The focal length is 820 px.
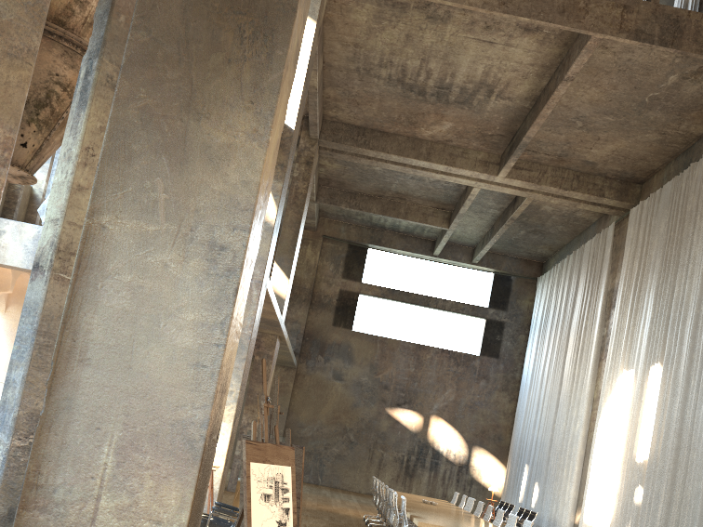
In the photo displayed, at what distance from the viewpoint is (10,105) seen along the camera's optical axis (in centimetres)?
506

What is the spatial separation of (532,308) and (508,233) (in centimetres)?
391

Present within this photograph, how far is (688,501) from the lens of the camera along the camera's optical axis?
45.0 feet

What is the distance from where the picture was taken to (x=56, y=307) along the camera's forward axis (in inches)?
259

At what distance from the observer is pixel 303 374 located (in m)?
28.8

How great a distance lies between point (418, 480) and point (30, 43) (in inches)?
988

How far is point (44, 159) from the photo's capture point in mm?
8571

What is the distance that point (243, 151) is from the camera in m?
5.68

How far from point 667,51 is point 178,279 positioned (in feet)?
39.3

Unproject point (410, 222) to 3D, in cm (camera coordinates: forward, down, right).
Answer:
(2609, -126, 187)

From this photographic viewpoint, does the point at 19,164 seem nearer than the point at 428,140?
Yes

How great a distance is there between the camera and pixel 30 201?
15.1 m

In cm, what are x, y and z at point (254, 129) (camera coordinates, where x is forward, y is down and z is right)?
(572, -90, -66)

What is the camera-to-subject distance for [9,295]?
14.7 m

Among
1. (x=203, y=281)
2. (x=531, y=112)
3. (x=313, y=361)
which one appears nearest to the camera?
(x=203, y=281)

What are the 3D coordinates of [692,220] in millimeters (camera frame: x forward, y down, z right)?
(16627, -851, 6885)

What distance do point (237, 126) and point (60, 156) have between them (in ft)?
6.70

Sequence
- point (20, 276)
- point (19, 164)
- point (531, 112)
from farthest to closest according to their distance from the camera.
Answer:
point (531, 112) → point (20, 276) → point (19, 164)

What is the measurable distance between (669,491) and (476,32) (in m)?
9.08

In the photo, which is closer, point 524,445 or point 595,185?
point 595,185

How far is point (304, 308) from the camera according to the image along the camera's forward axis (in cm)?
2900

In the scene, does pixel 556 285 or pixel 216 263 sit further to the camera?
pixel 556 285

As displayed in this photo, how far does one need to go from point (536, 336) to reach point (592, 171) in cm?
846
